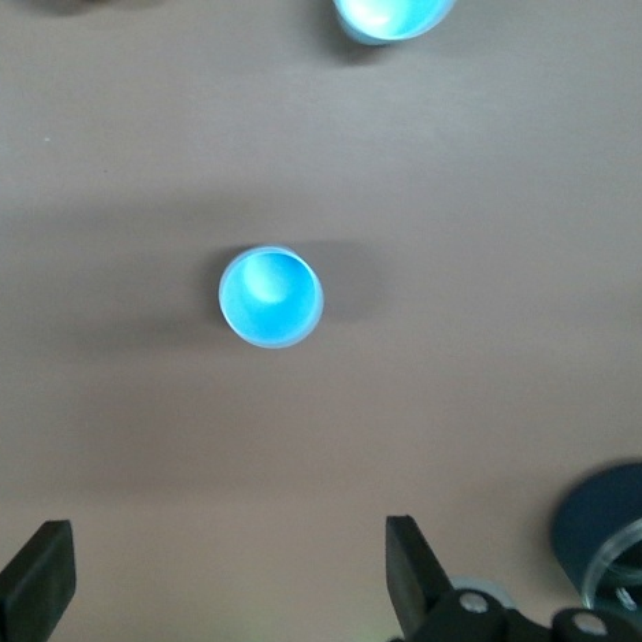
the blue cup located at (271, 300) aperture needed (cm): 8.6
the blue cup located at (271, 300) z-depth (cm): 45.2
